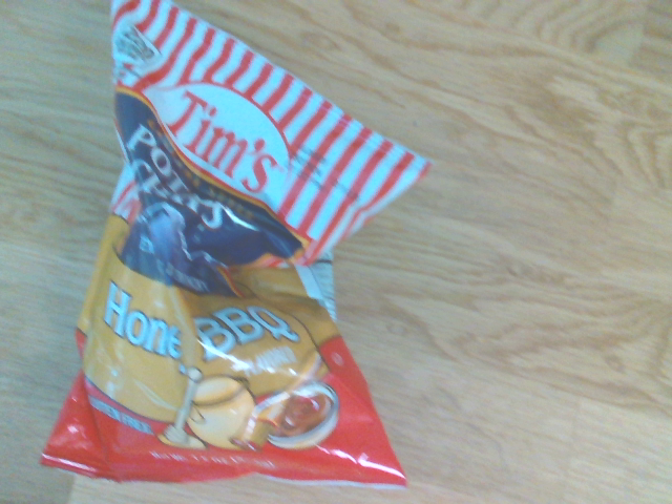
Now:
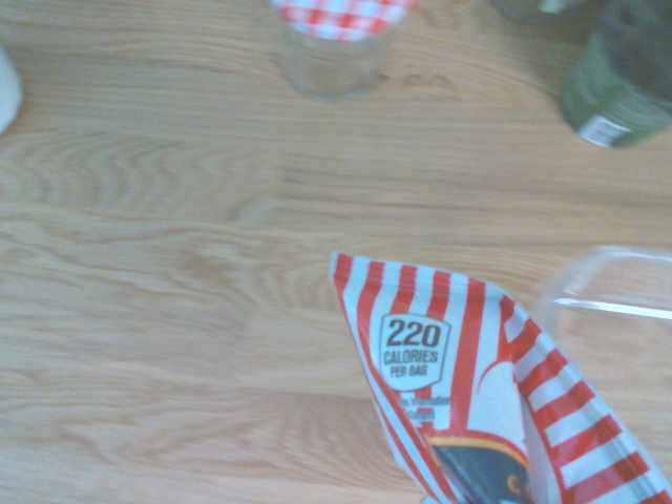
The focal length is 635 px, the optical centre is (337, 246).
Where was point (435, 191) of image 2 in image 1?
out of view
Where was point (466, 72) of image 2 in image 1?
out of view
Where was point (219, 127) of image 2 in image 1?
out of view
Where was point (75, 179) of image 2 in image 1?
out of view
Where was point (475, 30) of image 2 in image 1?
out of view
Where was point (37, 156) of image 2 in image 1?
out of view
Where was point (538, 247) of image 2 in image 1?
out of view
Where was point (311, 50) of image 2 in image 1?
out of view
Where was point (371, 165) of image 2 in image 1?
out of view
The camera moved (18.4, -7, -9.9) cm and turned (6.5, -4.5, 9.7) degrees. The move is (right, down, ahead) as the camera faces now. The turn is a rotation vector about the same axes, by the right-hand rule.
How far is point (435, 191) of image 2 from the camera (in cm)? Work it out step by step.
Match in image 1: out of view, so can't triangulate
Estimated depth ≈ 40.5 cm
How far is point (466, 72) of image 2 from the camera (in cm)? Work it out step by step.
Match in image 1: out of view, so can't triangulate
Estimated depth ≈ 42.3 cm
